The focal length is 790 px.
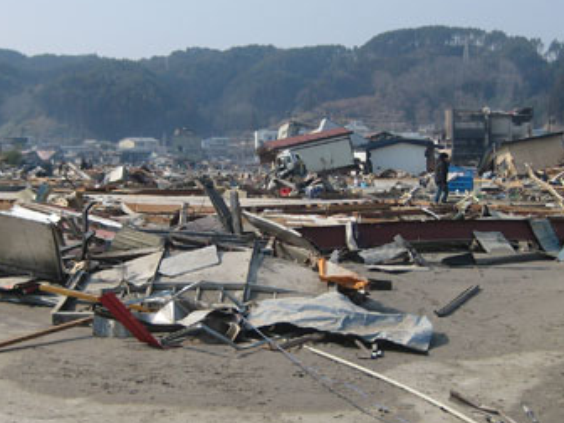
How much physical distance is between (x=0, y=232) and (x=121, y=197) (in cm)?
995

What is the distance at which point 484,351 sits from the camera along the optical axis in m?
7.92

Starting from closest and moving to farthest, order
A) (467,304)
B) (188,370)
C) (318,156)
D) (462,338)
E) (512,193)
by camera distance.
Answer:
(188,370)
(462,338)
(467,304)
(512,193)
(318,156)

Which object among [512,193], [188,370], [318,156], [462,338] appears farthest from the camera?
[318,156]

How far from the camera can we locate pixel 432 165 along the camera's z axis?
43.0 meters

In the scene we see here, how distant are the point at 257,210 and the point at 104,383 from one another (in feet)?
33.3

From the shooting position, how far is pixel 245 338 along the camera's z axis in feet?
26.0

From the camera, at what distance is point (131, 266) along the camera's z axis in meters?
9.43

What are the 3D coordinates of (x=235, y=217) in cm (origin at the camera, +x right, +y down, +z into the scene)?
(-69, 9, 1183)

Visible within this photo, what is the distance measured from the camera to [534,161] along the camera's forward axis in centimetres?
3203

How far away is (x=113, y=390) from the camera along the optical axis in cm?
626

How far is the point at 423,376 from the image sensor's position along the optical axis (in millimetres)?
6945

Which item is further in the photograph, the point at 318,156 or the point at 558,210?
the point at 318,156

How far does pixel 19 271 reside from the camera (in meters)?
9.75

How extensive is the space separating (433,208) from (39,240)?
971cm

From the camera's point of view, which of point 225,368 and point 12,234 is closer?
point 225,368

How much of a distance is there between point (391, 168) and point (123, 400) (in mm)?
36144

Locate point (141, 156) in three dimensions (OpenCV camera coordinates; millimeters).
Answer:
(-13195, -5091, 74661)

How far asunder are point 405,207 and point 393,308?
7700 millimetres

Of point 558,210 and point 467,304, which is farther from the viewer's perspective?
point 558,210

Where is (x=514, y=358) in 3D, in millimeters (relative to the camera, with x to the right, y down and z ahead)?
(2223, 1413, 7672)

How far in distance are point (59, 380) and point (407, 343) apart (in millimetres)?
3317

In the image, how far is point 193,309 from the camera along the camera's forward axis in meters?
8.33
